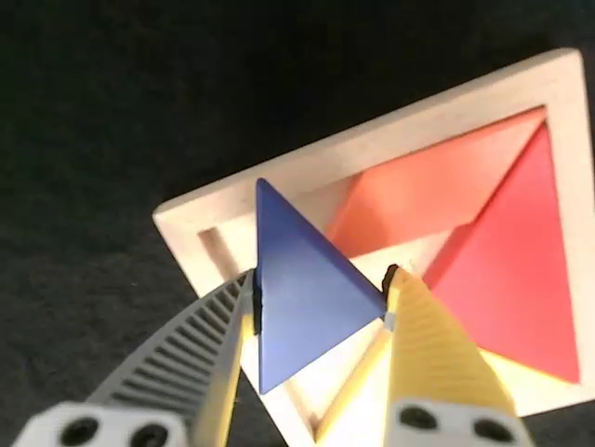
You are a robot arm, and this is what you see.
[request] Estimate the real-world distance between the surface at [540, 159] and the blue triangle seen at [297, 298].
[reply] roughly 75 mm
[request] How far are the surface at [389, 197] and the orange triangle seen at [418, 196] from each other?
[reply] roughly 8 mm
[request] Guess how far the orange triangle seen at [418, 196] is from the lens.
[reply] roughly 120 mm
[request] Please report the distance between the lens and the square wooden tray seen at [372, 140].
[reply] roughly 112 mm
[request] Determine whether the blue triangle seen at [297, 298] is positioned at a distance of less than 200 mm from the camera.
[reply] yep
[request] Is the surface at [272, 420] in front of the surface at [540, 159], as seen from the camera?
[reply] nope
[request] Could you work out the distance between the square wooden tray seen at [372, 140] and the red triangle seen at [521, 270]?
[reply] roughly 63 mm
